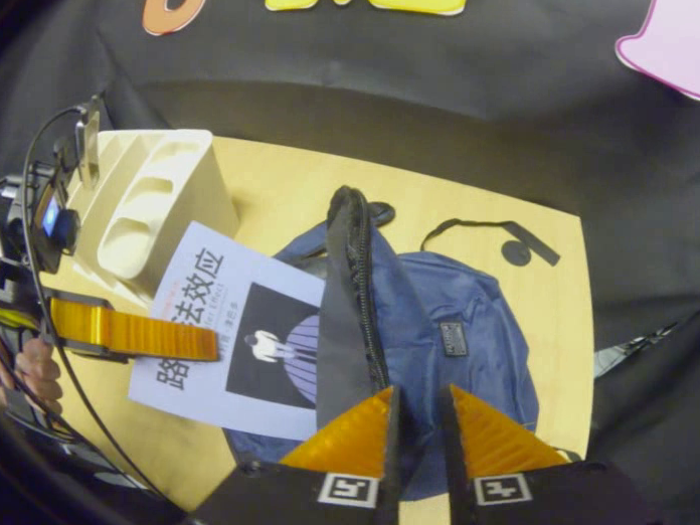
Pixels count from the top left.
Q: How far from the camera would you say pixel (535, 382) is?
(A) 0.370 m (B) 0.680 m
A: A
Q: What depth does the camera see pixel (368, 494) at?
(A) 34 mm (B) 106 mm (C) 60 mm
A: C
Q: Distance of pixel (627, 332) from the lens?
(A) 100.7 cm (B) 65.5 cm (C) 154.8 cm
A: B
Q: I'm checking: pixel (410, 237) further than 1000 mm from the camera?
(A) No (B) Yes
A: A
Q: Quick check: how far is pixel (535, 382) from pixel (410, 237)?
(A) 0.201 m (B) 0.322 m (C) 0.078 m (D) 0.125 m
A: B
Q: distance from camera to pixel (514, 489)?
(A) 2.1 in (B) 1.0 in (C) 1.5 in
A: A
